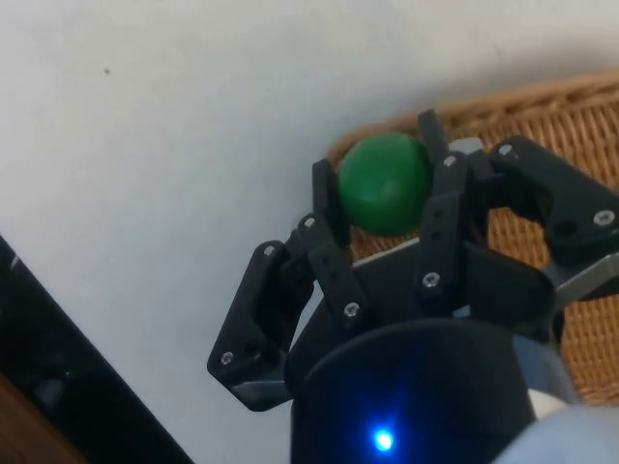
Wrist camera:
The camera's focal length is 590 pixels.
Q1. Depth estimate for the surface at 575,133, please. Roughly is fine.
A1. ~32 centimetres

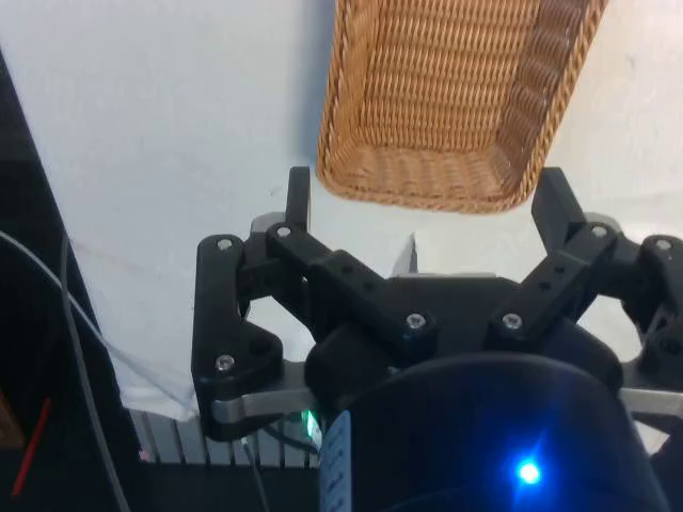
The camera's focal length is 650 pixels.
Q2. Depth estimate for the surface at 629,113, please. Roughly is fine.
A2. ~58 centimetres

